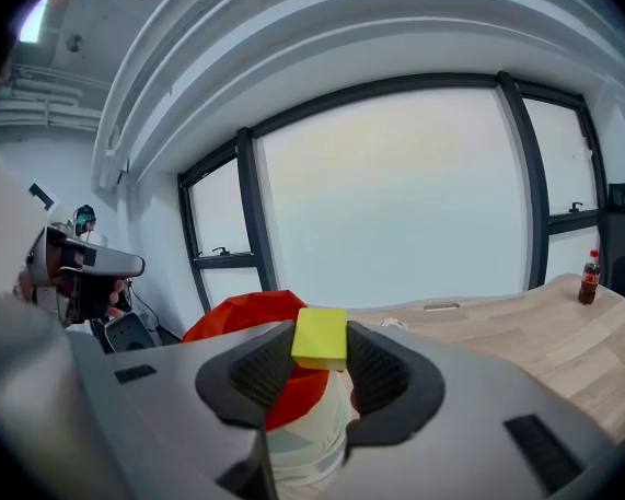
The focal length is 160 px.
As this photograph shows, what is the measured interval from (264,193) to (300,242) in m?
0.42

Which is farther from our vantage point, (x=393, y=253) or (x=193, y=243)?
(x=193, y=243)

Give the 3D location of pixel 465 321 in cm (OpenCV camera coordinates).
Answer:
(42.3, 20.6, 33.9)

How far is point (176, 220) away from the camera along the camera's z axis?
1349 millimetres

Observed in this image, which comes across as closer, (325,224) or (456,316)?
(456,316)

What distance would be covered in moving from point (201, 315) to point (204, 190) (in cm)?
125.0

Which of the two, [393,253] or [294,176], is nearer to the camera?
[393,253]

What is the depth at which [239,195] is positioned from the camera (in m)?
1.10

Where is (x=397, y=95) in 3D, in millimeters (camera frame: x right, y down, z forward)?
(453, -827, 613)

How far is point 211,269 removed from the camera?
4.557ft

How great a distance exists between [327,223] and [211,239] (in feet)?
3.51

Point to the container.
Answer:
(308, 440)

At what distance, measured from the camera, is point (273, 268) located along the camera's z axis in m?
1.11

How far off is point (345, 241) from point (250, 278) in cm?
75.7

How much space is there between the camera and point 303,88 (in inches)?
25.07

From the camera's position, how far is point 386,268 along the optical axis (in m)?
0.84

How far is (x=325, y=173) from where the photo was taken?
86.7cm

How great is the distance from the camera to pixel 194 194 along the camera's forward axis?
4.386ft
